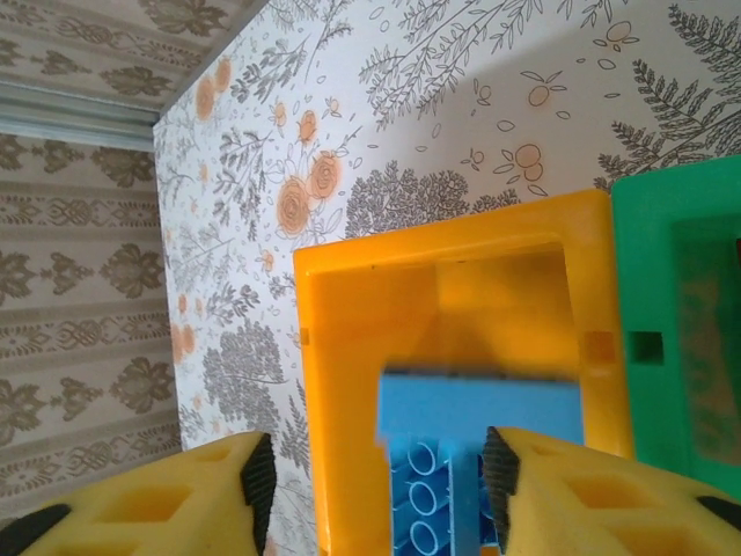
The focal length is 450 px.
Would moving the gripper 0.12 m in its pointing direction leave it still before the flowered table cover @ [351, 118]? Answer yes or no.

yes

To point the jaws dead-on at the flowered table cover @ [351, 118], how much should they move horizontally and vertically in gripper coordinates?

0.013 m to the left, 0.044 m up

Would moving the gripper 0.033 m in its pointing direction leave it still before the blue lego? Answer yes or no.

yes

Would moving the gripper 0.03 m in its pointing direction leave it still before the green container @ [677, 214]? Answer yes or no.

no

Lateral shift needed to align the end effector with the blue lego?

0.023 m to the right

